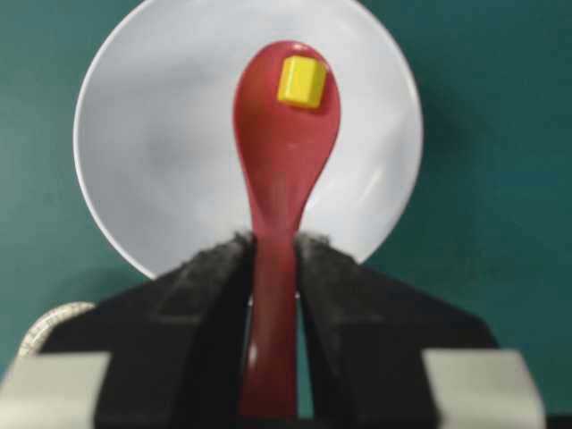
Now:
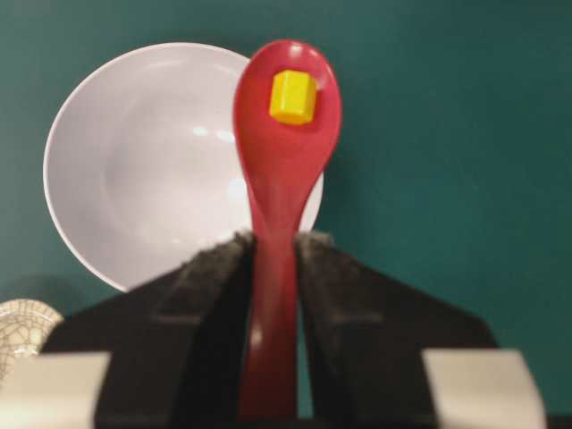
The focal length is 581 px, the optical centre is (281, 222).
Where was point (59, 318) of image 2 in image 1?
hidden
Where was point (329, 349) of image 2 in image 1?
on the gripper
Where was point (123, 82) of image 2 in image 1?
[158, 32]
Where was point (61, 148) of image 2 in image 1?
[91, 120]
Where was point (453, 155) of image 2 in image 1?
out of view
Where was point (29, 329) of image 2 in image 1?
hidden
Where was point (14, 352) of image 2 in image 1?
hidden
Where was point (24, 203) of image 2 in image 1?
[66, 184]
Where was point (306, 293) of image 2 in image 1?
on the gripper
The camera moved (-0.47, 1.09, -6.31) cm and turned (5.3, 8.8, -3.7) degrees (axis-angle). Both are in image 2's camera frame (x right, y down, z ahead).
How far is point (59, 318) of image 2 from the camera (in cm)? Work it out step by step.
Same point in image 1: hidden, so can't triangulate
Depth by eye: about 32.4 cm
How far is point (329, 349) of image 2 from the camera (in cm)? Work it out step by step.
Same point in image 1: it moves with the camera, so can't triangulate
Depth by eye: about 8.8 cm
